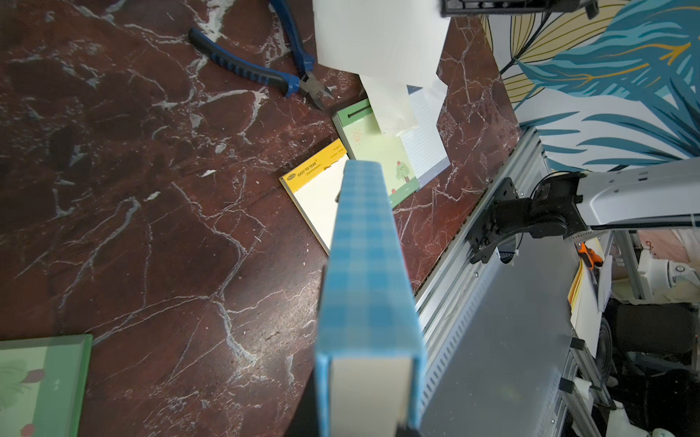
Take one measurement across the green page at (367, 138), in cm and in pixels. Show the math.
Physical span ≈ 15.3 cm
Opposite edges: (343, 109), (412, 192)
Apparent span = sqrt((412 - 343)^2 + (192 - 109)^2) = 108 px
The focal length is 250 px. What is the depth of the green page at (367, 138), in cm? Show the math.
Distance from the camera = focal length * physical span / apparent span = 250 * 15.3 / 108 = 35.4 cm
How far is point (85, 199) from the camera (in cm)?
20.0
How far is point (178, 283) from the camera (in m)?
0.229
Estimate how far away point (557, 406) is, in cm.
60.6
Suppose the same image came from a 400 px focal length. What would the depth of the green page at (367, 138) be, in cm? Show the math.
Distance from the camera = focal length * physical span / apparent span = 400 * 15.3 / 108 = 56.7 cm
